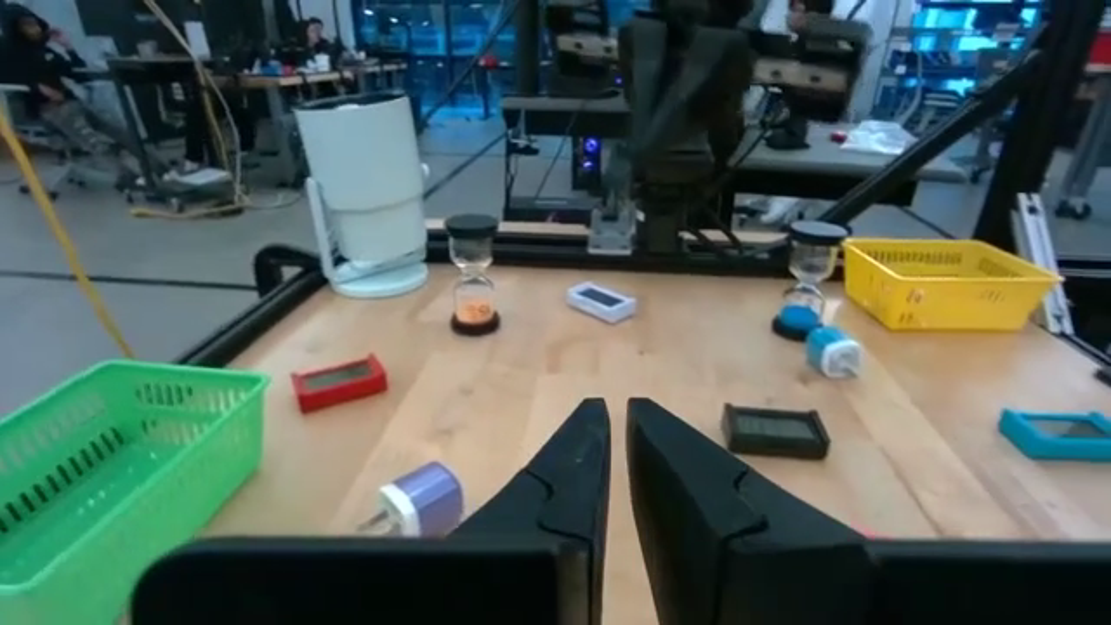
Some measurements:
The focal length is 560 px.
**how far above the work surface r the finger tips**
The tips are 6.8 inches up.

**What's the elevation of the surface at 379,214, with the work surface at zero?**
Its height is 3.2 inches.

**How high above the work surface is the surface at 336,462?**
Its height is 0.0 inches.

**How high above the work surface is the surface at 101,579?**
Its height is 1.4 inches.

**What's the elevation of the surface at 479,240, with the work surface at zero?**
It's 3.1 inches up.

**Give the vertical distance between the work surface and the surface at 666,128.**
It's 7.8 inches up.

